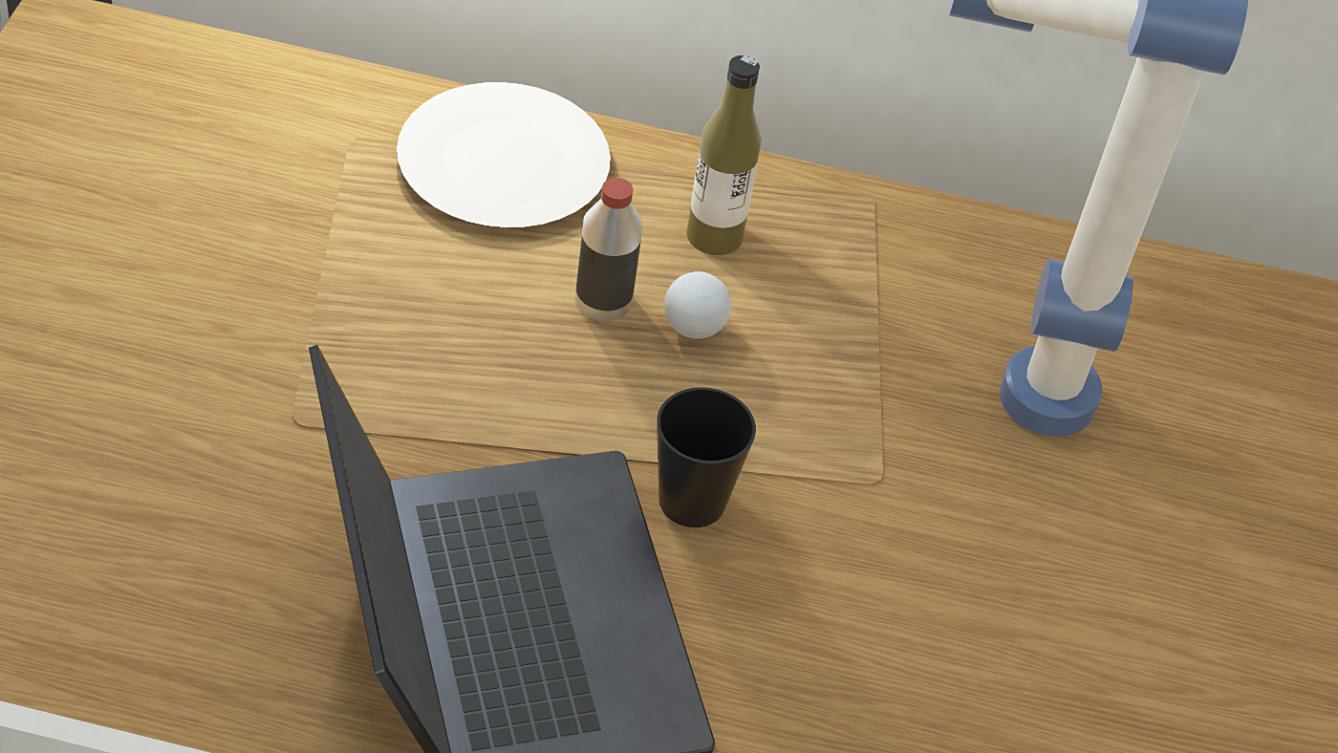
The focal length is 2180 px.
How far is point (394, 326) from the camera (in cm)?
215.1
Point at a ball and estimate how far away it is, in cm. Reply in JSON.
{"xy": [697, 305], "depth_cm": 213.6}
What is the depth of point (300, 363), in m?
2.108
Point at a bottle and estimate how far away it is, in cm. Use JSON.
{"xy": [609, 253], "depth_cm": 211.6}
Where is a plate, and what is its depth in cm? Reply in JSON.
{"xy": [503, 155], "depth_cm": 232.7}
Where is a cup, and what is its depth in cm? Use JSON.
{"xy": [703, 438], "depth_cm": 203.3}
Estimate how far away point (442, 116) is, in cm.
234.7
